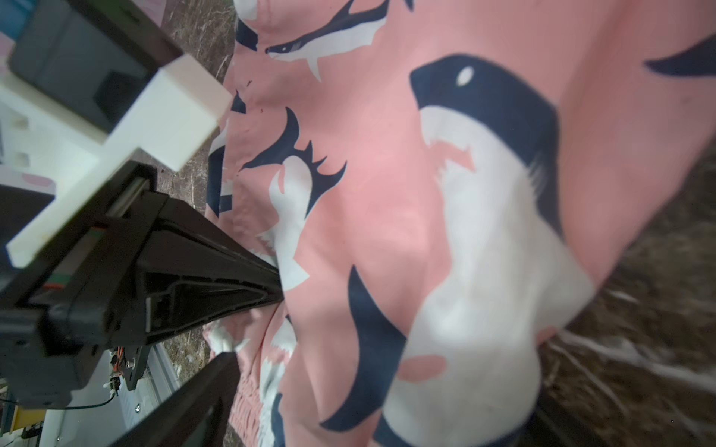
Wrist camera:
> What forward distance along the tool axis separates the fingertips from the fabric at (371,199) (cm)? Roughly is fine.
~4 cm
